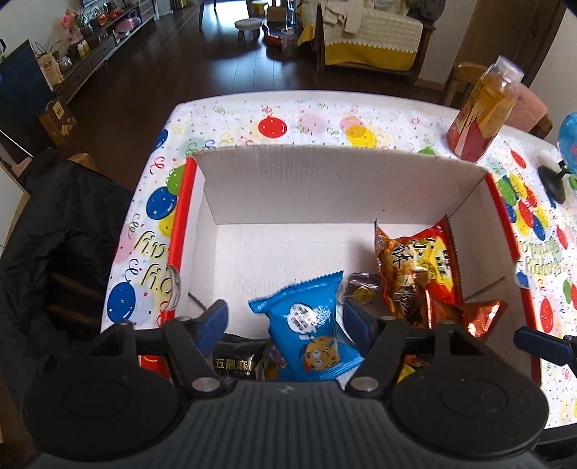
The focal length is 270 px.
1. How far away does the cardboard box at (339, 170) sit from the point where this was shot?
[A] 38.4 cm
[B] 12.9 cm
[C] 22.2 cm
C
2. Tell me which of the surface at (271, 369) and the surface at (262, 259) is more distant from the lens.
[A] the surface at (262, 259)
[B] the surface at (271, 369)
A
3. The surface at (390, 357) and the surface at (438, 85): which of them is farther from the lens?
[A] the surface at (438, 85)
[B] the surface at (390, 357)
A
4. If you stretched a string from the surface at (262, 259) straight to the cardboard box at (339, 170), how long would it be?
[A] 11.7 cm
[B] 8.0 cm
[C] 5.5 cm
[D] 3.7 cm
A
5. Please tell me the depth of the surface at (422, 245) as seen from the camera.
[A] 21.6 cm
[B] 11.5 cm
A
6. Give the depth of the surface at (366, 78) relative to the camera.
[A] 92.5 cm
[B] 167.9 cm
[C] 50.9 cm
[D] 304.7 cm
B
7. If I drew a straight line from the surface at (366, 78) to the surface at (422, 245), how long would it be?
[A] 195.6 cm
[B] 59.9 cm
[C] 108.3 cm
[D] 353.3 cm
A
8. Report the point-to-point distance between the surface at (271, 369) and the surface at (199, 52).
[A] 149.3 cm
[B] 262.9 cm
B
